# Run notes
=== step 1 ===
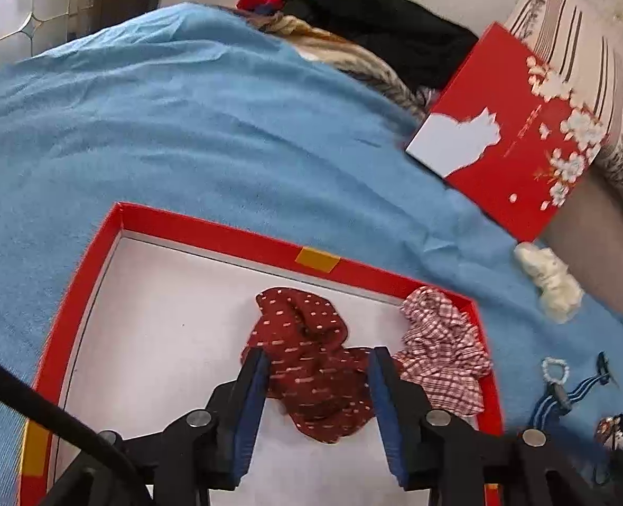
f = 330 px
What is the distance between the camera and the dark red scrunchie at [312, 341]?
Roughly 15.6cm.

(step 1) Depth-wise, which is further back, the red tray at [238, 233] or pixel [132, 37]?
Pixel [132, 37].

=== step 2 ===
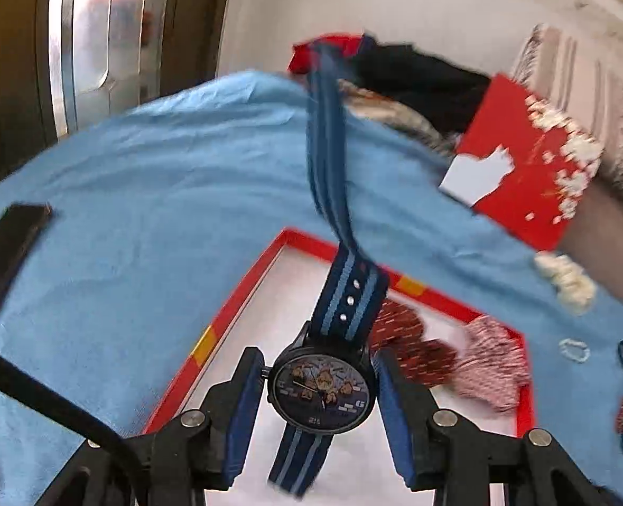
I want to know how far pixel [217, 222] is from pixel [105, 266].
Roughly 12.2cm.

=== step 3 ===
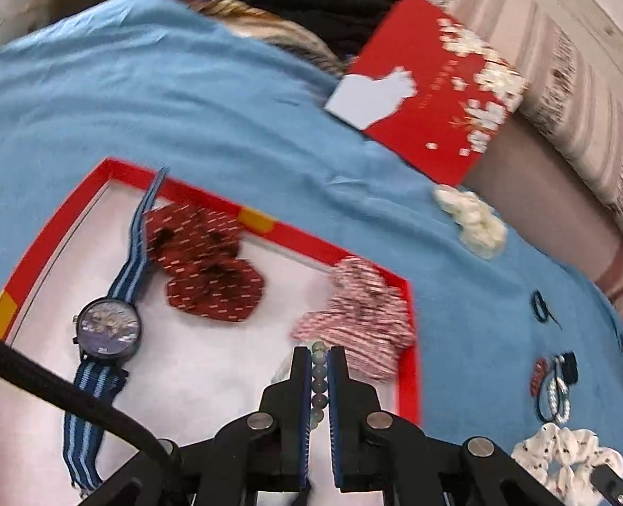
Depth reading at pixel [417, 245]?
Roughly 34.5cm.

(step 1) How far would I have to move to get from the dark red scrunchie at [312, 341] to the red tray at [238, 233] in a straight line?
Roughly 7.7cm.

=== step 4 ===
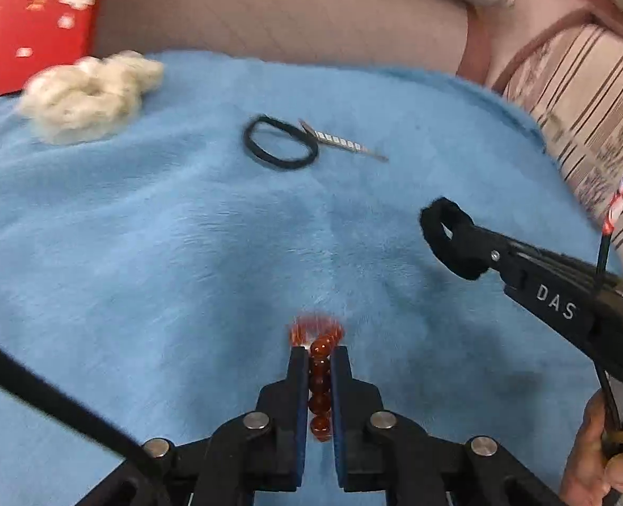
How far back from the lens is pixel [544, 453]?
Roughly 14.6cm.

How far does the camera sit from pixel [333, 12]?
Roughly 35.1cm.

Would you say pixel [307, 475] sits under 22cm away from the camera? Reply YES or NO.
YES.

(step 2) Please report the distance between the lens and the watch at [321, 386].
Roughly 10.9cm.

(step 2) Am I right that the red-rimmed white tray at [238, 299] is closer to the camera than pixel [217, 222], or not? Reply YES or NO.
YES.

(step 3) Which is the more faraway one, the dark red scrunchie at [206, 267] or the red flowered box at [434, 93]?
The red flowered box.

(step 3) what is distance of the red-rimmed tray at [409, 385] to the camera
Roughly 20.9cm.

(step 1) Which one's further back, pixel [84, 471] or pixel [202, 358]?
Pixel [202, 358].

